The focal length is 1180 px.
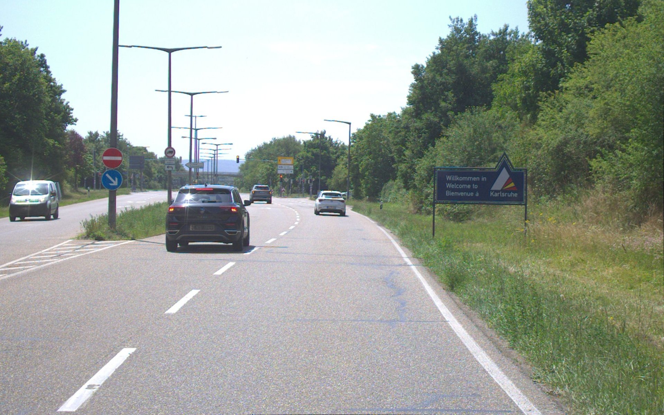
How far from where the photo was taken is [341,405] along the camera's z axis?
823 centimetres

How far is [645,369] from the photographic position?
370 inches

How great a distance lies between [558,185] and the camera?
49.0 metres

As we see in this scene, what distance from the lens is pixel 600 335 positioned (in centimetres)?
1130

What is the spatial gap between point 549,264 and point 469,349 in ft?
42.2

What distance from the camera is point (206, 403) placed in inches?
327

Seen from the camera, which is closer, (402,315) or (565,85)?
(402,315)

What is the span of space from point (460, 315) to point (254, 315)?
2455 millimetres

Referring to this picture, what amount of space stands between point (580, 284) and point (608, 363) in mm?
10022

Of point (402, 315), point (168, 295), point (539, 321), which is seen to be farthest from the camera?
point (168, 295)

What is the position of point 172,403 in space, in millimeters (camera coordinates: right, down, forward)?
(-1109, 1394, 8327)

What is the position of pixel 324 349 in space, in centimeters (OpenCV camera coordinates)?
(-4, 135, 1103)

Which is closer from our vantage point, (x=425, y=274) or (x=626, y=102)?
(x=425, y=274)

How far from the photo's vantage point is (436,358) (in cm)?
1058

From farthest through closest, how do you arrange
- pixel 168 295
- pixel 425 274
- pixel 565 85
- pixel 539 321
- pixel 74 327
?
1. pixel 565 85
2. pixel 425 274
3. pixel 168 295
4. pixel 74 327
5. pixel 539 321

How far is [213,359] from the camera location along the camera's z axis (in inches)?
409

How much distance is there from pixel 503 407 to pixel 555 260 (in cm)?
1689

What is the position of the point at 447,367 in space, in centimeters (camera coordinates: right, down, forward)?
(100, 139, 1008)

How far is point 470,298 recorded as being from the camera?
16.2 metres

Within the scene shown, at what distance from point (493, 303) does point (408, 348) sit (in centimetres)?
377

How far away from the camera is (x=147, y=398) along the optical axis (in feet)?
27.4

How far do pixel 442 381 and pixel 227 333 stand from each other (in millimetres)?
3421

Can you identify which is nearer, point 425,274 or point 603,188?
point 425,274
